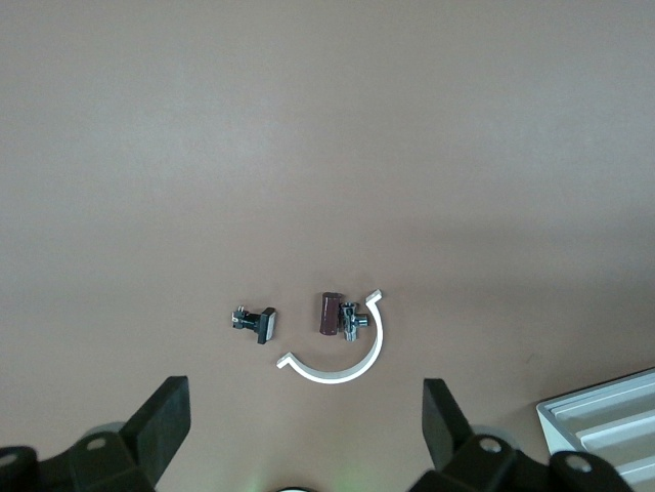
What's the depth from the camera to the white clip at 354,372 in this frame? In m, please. 0.627 meters.
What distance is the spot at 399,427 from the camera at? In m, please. The camera is 0.661 meters from the spot at 399,427.
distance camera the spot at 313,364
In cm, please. Approximately 64.3 centimeters.
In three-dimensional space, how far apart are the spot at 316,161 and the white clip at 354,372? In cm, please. It comes to 33.2 centimeters.
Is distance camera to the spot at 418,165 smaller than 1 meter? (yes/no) yes
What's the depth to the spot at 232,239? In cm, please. I'd say 60.9 centimeters.
